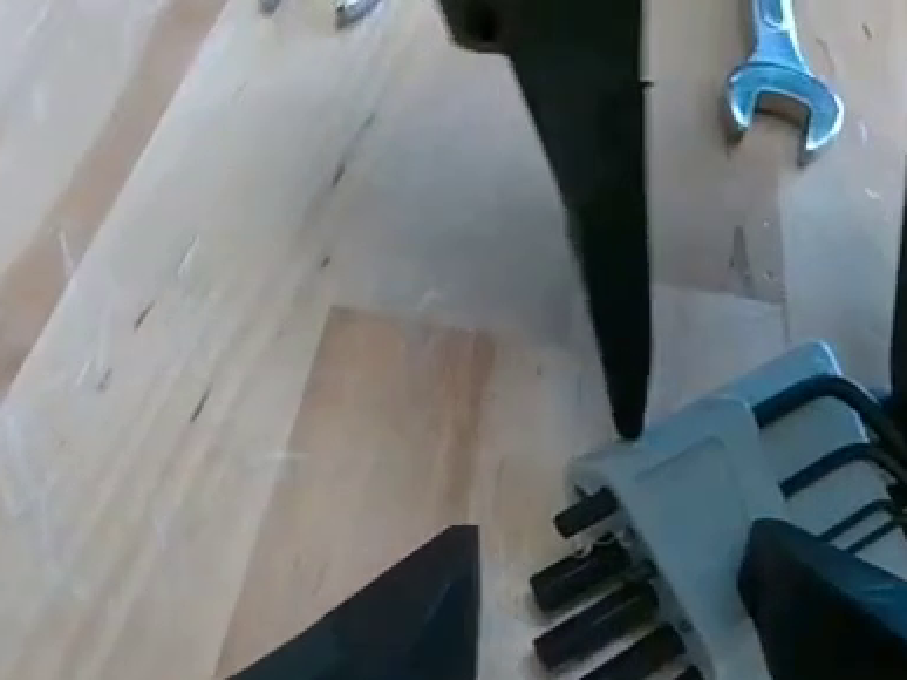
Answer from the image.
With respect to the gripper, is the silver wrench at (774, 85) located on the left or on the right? right
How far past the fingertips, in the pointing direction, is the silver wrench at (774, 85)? roughly 3.7 inches
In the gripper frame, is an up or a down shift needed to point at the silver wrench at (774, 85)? up
